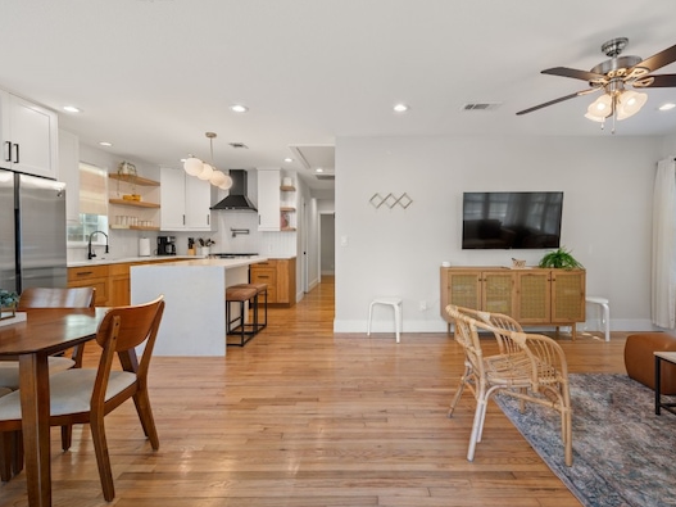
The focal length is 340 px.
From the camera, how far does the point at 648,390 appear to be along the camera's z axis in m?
2.48

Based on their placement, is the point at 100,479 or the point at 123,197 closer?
the point at 100,479

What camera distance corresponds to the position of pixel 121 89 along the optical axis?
3081 millimetres

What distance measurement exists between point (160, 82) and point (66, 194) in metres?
2.19

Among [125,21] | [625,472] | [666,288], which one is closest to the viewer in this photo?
[625,472]

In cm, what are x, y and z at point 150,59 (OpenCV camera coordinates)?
(-134, -140, 256)

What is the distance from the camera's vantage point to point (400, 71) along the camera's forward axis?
2616 mm

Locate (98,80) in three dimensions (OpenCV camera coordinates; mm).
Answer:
(-1935, -1412, 2923)

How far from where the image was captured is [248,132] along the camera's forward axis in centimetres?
426

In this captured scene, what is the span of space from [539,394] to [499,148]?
9.92ft

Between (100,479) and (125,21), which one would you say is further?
(125,21)

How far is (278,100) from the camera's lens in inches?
128

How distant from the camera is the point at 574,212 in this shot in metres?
4.19

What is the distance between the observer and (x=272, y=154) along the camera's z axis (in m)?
5.35

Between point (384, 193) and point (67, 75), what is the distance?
3181 millimetres

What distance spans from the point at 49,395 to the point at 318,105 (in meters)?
2.92

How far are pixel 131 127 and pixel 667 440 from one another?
5474 millimetres

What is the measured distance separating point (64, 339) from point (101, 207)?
15.3 feet

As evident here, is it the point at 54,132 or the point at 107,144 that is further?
the point at 107,144

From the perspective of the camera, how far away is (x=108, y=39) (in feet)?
7.62

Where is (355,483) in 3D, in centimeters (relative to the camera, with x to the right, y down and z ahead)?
(9, 110, 167)

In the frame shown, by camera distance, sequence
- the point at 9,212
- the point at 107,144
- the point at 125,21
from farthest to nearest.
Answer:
the point at 107,144, the point at 9,212, the point at 125,21

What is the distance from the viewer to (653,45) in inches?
83.5
